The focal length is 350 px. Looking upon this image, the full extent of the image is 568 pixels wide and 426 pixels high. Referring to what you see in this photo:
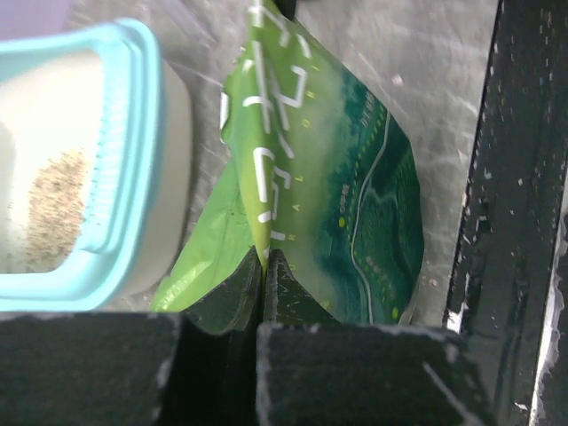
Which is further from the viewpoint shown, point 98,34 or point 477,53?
point 98,34

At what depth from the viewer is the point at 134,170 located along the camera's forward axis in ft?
1.070

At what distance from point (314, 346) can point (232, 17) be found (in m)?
0.497

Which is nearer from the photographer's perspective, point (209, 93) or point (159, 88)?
point (159, 88)

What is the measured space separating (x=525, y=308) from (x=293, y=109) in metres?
0.223

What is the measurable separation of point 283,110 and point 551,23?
0.266 m

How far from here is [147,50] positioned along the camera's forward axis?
35.8 centimetres

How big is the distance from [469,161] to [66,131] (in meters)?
0.584

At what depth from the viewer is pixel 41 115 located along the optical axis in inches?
22.17

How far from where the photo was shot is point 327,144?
17.2cm

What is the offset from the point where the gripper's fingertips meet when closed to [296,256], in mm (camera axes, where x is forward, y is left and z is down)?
(3, -12, 1)

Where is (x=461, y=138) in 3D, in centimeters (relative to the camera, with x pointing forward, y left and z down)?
(29.1, -15.1, -6.5)

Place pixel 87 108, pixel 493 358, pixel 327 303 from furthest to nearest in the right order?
pixel 87 108
pixel 493 358
pixel 327 303

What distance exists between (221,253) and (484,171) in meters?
0.225

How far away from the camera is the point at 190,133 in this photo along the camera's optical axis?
42.3 cm

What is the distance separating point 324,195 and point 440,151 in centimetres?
17.7

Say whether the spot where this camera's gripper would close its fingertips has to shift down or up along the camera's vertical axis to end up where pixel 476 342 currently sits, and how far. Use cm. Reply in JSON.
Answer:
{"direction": "down", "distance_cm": 7.8}

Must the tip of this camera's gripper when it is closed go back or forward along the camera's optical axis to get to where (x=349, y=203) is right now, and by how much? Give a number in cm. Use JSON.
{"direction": "forward", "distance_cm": 3.4}

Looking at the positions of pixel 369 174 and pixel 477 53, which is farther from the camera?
pixel 477 53

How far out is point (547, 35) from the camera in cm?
27.4

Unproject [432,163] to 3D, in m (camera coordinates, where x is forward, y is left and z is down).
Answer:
(0.298, -0.129, -0.044)

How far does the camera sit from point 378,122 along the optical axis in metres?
0.200

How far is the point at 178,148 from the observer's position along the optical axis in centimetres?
38.6

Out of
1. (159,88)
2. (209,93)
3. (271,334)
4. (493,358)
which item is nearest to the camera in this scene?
(271,334)

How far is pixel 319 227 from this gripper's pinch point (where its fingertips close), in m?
0.031

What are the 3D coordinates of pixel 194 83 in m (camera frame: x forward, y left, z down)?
(0.453, 0.115, -0.172)

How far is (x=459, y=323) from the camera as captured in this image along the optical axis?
26.6cm
